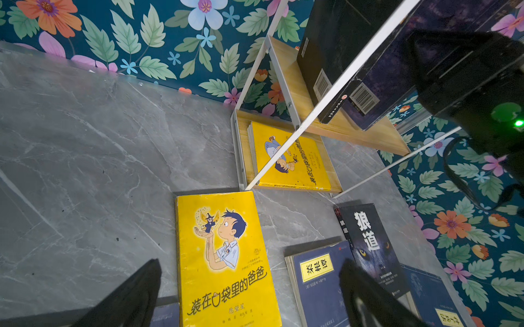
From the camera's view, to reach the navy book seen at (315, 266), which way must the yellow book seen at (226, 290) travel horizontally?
Right.
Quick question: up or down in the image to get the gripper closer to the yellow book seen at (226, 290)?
Down.
